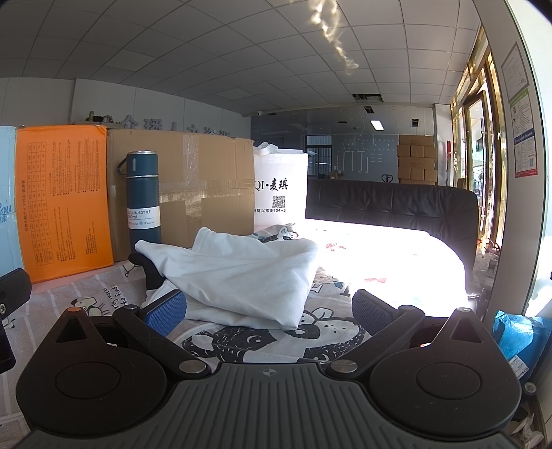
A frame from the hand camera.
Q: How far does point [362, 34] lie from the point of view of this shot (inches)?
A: About 83.9 in
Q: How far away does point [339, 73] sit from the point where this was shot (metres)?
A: About 3.300 m
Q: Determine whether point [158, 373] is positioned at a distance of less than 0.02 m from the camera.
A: No
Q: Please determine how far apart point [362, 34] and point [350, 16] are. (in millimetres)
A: About 403 mm
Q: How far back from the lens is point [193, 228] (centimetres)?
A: About 60.0 cm
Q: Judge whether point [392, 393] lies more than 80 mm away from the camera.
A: No
